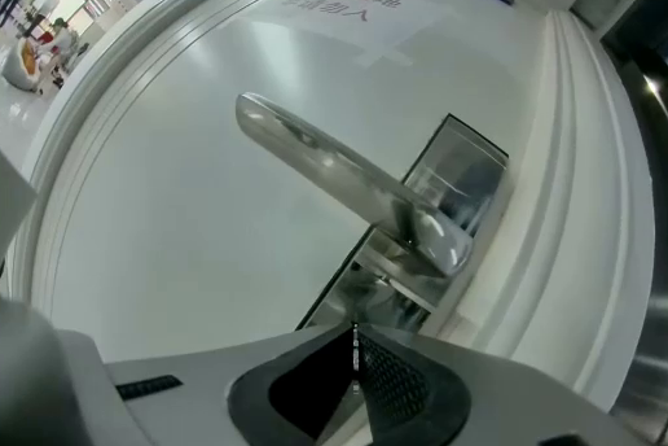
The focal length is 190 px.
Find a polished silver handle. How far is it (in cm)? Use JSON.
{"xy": [435, 244], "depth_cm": 7.1}
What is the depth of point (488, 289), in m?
0.11
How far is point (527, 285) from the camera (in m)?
0.10
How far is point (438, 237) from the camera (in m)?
0.07
